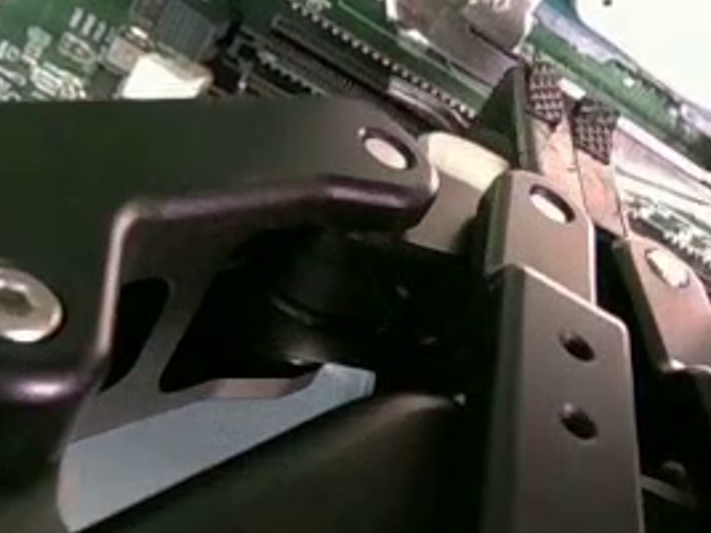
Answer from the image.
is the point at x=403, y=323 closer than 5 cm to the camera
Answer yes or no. no
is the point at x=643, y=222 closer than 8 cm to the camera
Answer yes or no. no
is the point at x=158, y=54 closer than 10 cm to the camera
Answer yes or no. no
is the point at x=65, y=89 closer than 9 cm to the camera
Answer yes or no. no
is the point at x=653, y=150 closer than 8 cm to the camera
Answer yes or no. no
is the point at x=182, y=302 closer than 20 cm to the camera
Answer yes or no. yes
